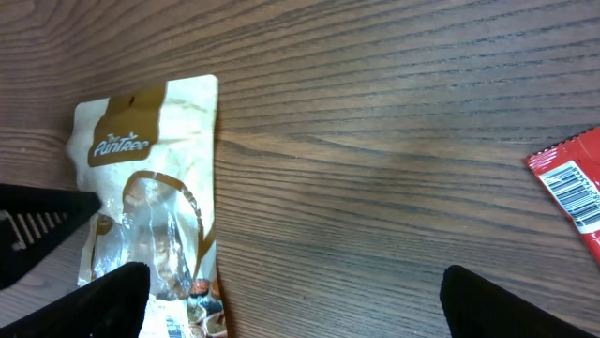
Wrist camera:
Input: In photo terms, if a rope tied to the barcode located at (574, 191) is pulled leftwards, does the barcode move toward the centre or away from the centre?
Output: Toward the centre.
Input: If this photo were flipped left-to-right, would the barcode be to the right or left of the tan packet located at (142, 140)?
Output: Left.
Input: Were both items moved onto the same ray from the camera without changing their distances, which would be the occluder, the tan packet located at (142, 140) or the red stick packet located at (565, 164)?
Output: The red stick packet.
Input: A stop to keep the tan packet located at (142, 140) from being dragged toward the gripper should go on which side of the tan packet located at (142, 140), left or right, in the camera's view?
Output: Right.
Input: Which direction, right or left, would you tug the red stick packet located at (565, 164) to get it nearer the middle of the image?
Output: Left.
